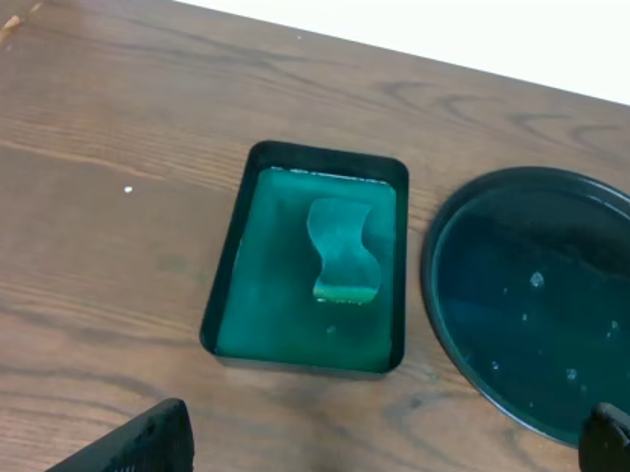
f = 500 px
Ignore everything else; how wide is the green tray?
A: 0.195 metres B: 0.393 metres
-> A
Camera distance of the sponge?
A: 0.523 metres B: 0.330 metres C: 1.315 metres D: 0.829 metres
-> A
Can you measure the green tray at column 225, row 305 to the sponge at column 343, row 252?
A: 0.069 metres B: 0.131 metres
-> B
